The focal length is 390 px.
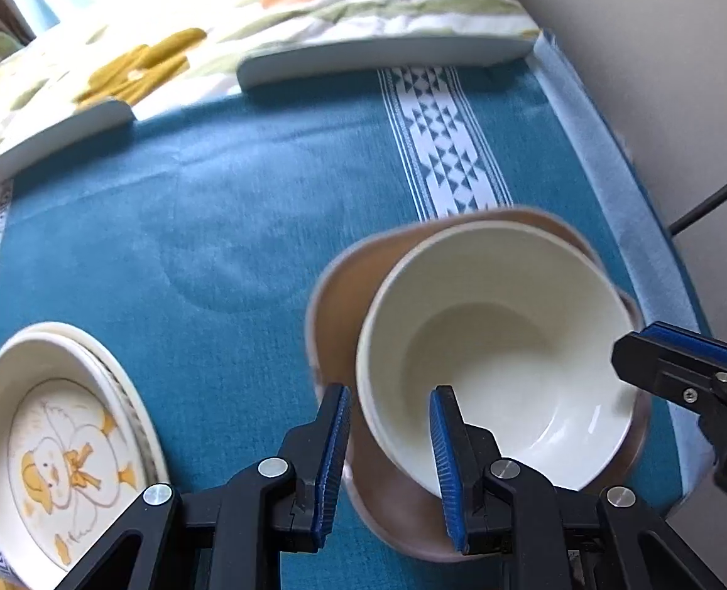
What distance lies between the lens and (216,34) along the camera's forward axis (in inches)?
23.11

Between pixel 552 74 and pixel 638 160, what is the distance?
49.6 cm

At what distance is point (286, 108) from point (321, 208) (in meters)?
0.101

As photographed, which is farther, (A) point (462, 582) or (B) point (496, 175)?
(B) point (496, 175)

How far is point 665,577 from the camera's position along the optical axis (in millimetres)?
40

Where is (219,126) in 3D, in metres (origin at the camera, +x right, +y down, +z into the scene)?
(-0.116, -0.133, 0.272)

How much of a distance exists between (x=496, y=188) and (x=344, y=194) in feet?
0.344

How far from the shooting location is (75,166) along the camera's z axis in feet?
0.879

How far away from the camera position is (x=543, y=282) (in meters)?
0.140

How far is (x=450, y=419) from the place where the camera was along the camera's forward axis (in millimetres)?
94

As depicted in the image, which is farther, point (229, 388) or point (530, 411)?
point (229, 388)

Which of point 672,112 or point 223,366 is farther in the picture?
point 672,112

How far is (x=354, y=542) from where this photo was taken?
17.9 cm

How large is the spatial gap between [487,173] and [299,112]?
15.0 centimetres

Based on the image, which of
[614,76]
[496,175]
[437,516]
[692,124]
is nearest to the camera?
[437,516]

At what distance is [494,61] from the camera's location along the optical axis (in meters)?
0.286

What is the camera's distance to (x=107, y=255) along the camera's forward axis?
9.40 inches

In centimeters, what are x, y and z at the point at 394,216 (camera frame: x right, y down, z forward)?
(2.0, -5.1, 24.6)

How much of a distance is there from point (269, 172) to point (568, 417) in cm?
23.4

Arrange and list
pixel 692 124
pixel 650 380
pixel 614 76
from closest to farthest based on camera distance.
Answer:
pixel 650 380, pixel 692 124, pixel 614 76

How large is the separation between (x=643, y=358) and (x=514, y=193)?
17.3 cm

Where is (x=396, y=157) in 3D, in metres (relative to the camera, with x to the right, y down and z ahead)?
(0.022, -0.097, 0.261)

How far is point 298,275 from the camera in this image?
0.232m
